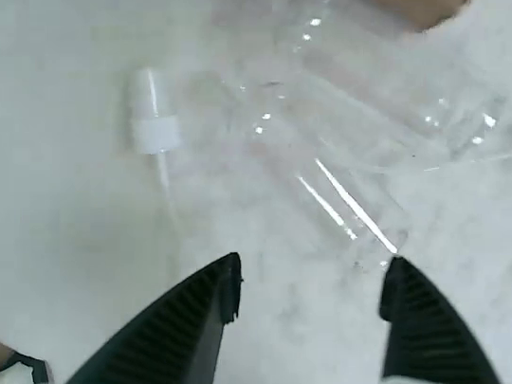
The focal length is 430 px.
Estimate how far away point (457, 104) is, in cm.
20.5
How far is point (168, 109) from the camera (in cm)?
20.9
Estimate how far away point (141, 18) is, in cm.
19.9
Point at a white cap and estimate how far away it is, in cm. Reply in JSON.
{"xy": [155, 124], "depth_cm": 21.1}
